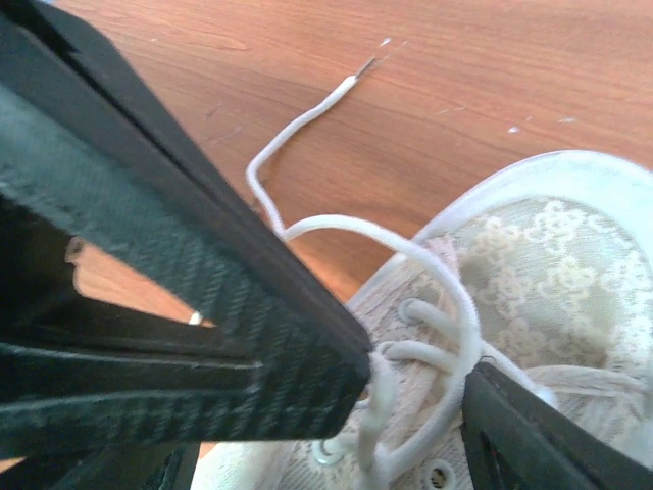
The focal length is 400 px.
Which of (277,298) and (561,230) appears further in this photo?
(561,230)

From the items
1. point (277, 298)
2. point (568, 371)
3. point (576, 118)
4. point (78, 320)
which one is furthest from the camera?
point (576, 118)

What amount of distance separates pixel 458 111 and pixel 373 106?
0.048 metres

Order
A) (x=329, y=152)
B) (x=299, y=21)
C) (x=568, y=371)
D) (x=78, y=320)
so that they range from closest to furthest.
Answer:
(x=78, y=320)
(x=568, y=371)
(x=329, y=152)
(x=299, y=21)

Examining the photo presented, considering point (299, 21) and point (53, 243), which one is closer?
point (53, 243)

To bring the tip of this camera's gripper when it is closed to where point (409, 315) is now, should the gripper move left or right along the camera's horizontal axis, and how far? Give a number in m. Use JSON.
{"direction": "right", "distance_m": 0.024}

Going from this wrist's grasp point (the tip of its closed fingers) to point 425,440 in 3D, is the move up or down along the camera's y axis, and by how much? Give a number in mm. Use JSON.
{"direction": "down", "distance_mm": 17}

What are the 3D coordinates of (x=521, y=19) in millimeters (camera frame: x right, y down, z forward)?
(112, -129, 227)

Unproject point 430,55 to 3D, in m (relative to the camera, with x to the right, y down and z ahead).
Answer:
(0.061, -0.112, 0.236)

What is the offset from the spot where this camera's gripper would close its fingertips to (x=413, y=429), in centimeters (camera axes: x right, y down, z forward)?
(2.2, 1.6, 1.1)

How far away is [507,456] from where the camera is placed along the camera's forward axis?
0.072 metres

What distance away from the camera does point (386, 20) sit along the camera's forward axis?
0.262m

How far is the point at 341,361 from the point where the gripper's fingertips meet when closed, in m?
0.045

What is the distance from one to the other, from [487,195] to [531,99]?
10.4 centimetres

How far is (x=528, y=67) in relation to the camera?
211mm

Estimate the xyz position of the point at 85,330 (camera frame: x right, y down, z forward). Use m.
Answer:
(-0.043, 0.015, 0.070)

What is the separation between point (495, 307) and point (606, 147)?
0.359ft

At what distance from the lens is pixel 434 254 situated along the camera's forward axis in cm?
13.1

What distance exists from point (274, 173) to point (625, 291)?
17.6 centimetres

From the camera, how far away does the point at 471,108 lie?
0.690 ft

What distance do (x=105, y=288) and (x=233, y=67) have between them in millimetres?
176

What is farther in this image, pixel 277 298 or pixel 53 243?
pixel 53 243

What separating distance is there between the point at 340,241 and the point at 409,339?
0.290 feet

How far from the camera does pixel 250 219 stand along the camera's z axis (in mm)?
62

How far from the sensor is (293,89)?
10.22 inches

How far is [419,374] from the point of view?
0.366ft

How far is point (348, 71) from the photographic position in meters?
0.251
